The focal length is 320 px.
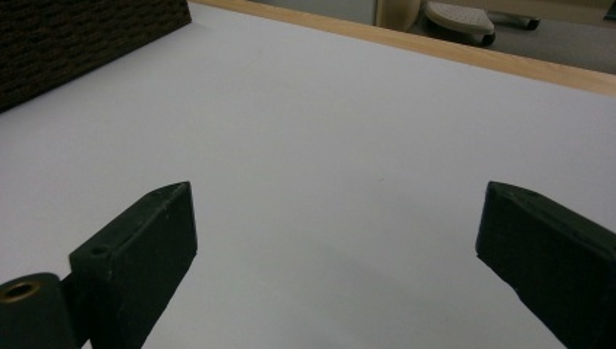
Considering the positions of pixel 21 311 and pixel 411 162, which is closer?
pixel 21 311

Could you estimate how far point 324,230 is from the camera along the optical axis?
22.5 centimetres

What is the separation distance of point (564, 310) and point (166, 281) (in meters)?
0.092

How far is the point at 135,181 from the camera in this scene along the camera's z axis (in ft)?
0.882

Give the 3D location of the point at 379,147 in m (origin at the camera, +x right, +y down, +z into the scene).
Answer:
(0.064, -0.023, 0.280)

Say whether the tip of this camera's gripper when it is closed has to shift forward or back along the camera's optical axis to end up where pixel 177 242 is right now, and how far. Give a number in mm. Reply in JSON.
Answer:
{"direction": "back", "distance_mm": 30}

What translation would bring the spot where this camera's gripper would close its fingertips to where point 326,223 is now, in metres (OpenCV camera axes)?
(0.005, 0.029, 0.116)

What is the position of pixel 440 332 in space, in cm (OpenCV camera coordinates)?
(7.4, 8.8, 17.4)

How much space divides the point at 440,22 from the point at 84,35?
1.717m

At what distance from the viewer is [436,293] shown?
189 millimetres

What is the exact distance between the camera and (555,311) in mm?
72

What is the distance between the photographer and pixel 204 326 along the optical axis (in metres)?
0.184

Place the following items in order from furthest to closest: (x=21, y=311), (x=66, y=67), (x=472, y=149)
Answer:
(x=66, y=67) > (x=472, y=149) > (x=21, y=311)

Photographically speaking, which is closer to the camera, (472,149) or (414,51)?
(472,149)

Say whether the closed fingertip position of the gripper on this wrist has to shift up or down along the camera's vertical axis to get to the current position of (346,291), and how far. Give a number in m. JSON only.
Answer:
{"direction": "down", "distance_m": 0.065}

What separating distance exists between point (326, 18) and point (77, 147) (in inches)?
16.57

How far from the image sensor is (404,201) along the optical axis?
0.238 meters

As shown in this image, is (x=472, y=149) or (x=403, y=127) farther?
(x=403, y=127)

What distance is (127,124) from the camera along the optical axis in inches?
12.87

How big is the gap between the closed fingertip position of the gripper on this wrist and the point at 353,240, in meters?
0.114

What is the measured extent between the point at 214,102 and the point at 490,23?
172.8cm

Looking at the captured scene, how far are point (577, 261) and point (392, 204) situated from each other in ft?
0.560

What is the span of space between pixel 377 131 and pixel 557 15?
127.6cm

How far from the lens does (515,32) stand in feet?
5.509

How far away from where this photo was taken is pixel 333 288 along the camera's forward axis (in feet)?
0.640

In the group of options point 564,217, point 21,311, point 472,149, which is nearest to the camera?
point 21,311

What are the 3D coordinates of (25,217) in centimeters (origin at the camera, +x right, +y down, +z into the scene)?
(-22.3, 3.4, 24.8)
